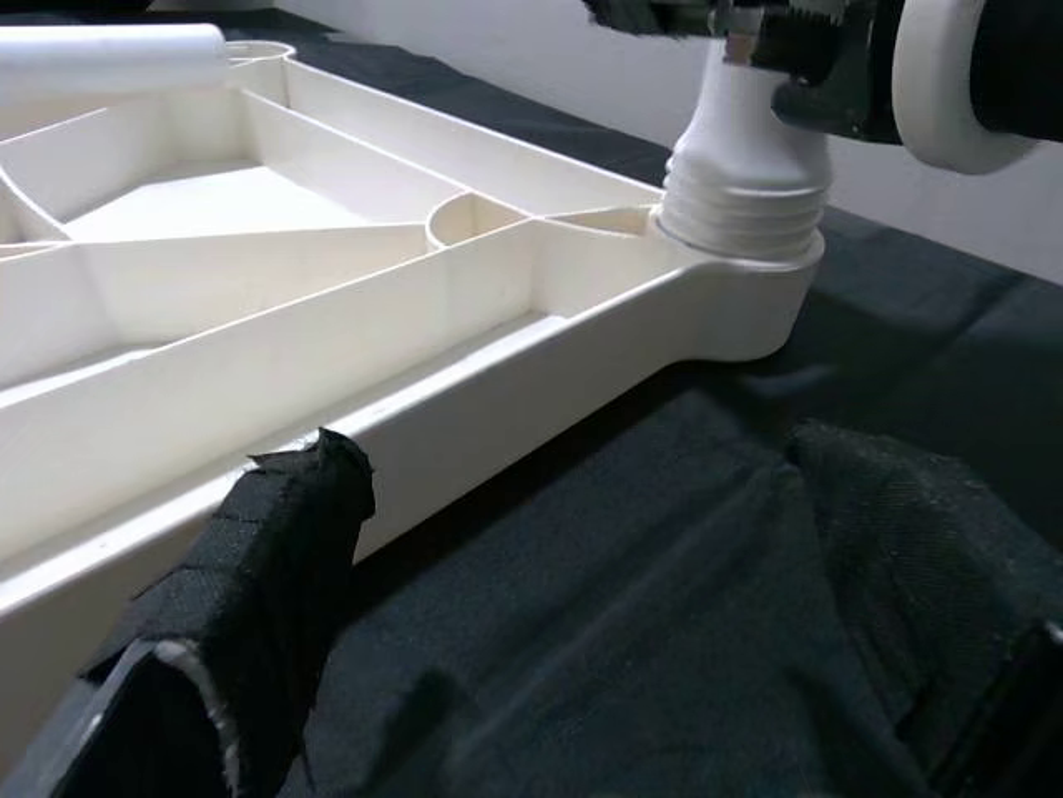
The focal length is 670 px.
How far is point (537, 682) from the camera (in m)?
0.148
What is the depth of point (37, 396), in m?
0.151
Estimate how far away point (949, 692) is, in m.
0.066
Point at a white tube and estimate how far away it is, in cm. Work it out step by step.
Position in the image: (748, 182)
Edge pixels: (681, 137), (827, 189)
Apparent span = √((827 - 681)² + (189 - 137)²) = 155 px
Real span ≈ 5.1 cm
Depth = focal length · real span / apparent span = 670 · 5.1 / 155 = 22.0 cm
